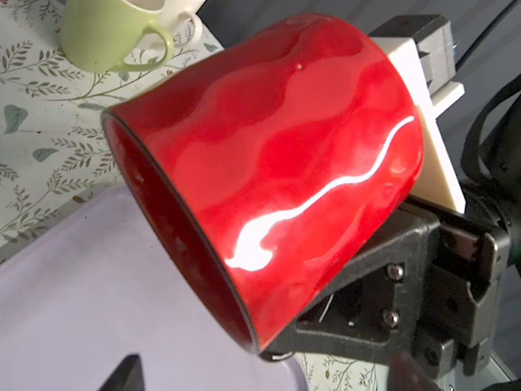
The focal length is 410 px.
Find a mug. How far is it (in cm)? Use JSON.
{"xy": [268, 167], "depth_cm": 10.8}
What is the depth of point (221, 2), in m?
0.715
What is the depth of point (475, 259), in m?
0.178
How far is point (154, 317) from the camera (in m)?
0.342
